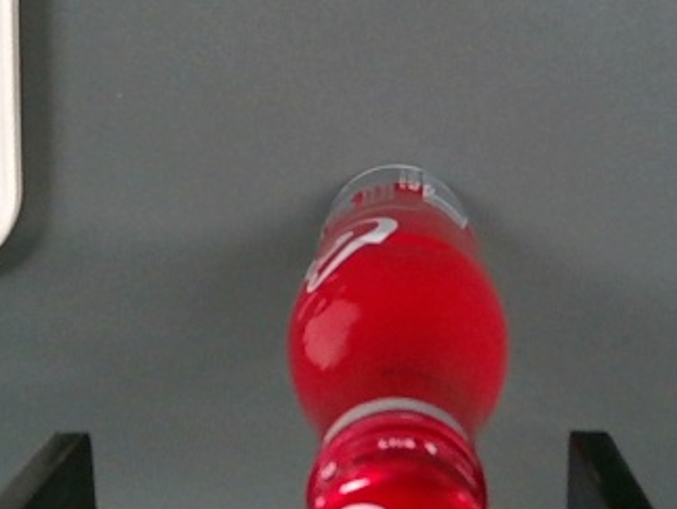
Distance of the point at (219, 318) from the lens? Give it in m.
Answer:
Somewhere near 0.308 m.
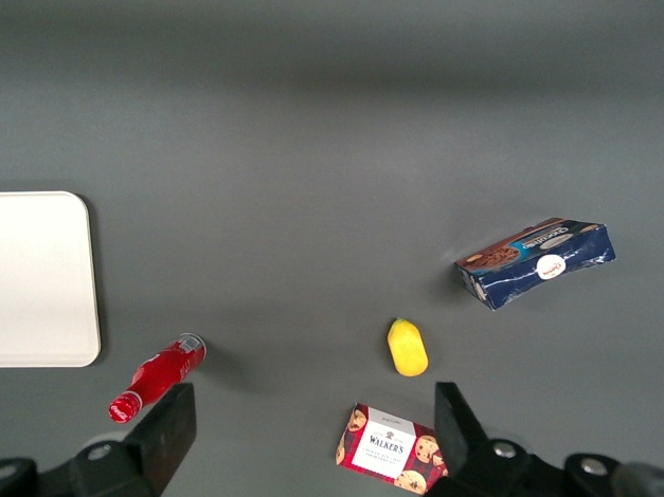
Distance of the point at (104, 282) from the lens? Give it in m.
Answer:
Somewhere near 0.615 m.
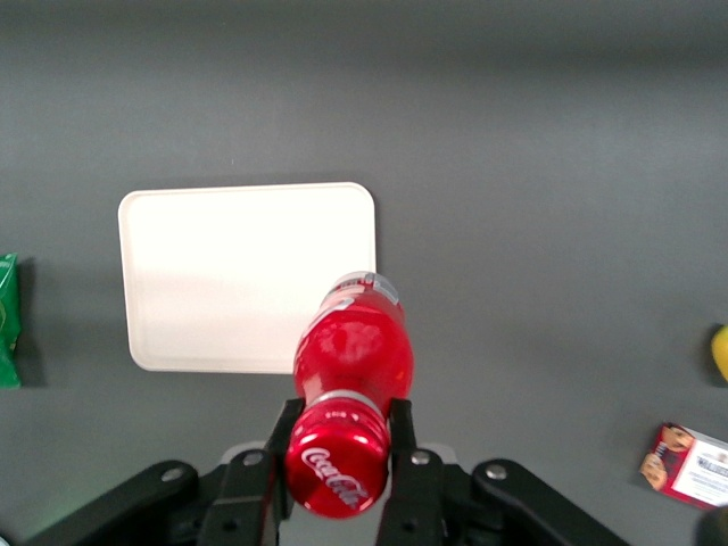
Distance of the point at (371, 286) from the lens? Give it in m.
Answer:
Somewhere near 0.245 m.
